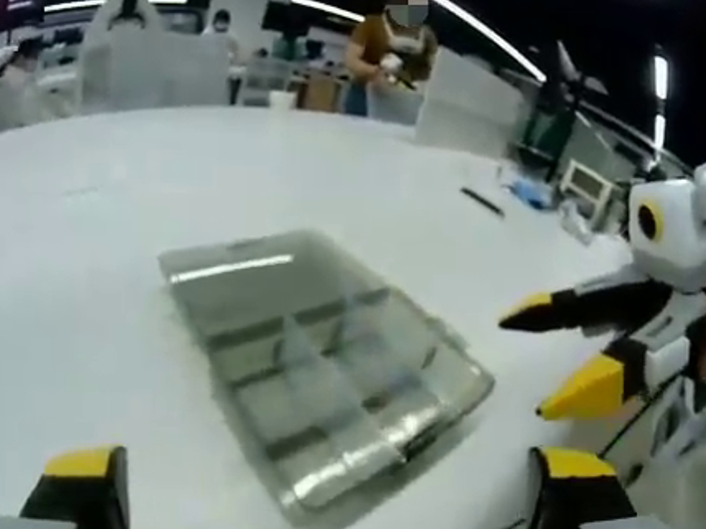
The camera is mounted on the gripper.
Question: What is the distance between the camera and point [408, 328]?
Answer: about 27.7 centimeters

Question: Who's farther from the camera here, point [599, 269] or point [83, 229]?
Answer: point [599, 269]

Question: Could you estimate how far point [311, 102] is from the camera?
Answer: about 358.9 centimeters

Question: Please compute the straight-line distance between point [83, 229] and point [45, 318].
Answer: about 14.7 centimeters

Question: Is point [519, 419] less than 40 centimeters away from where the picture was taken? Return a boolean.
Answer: true

